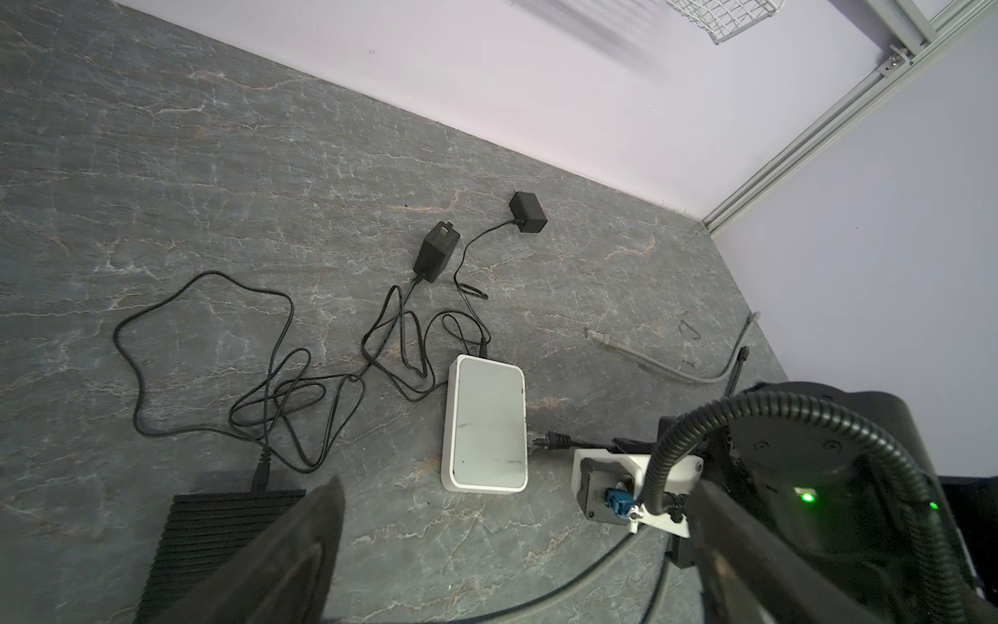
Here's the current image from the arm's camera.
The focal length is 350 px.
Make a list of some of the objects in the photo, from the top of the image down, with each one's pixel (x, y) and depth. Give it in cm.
1. black power adapter: [525, 207]; 47.9 cm
2. black power adapter: [437, 247]; 34.5 cm
3. black cable: [260, 416]; 25.2 cm
4. white rectangular box: [485, 449]; 29.0 cm

